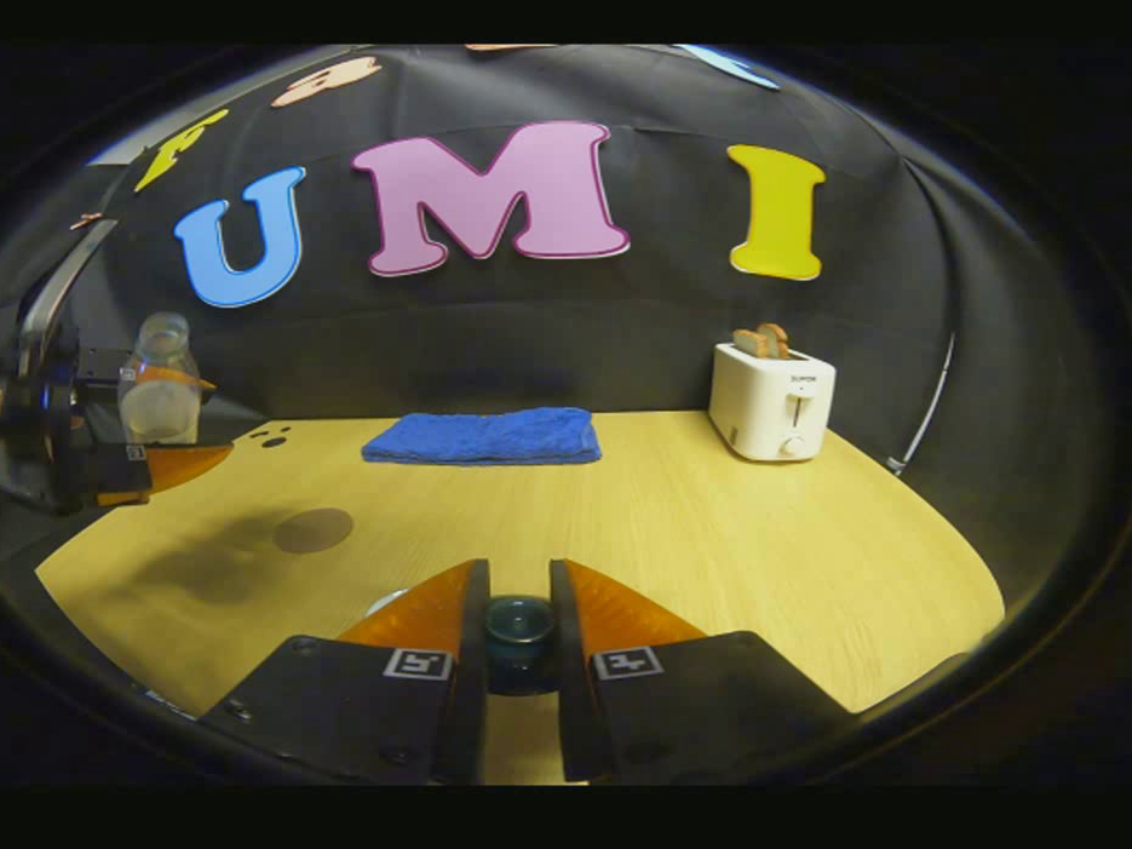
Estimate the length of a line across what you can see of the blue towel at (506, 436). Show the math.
Physical span ≈ 38.1 cm
Opposite edges: (373, 440), (594, 434)
Span in pixels = √((594 − 373)² + (440 − 434)²) = 221 px
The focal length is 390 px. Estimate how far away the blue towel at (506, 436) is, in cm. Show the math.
Depth = focal length × physical span / span in pixels = 390 × 38.1 / 221 = 67.2 cm
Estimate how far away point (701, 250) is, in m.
0.516
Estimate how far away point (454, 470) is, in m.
0.570
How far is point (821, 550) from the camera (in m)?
0.285
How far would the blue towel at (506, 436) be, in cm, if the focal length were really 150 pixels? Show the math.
Depth = focal length × physical span / span in pixels = 150 × 38.1 / 221 = 25.9 cm
